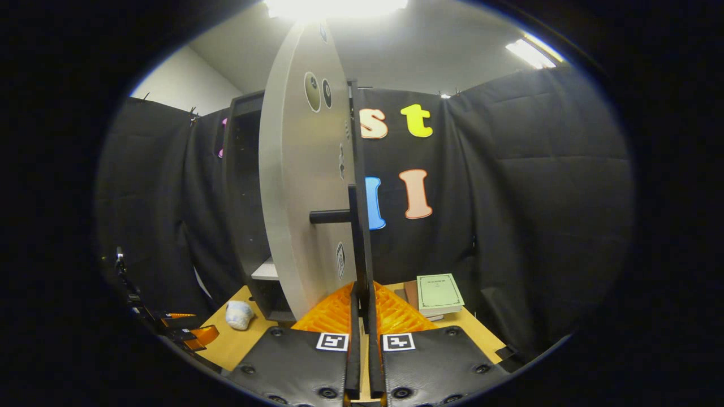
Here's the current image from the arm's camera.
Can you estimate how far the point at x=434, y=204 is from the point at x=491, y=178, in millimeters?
397

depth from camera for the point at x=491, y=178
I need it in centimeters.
79.5

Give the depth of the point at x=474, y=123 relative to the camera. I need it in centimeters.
83.4

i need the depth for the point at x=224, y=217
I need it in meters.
0.656

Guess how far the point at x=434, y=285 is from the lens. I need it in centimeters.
66.4

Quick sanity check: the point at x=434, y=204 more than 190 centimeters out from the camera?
No.

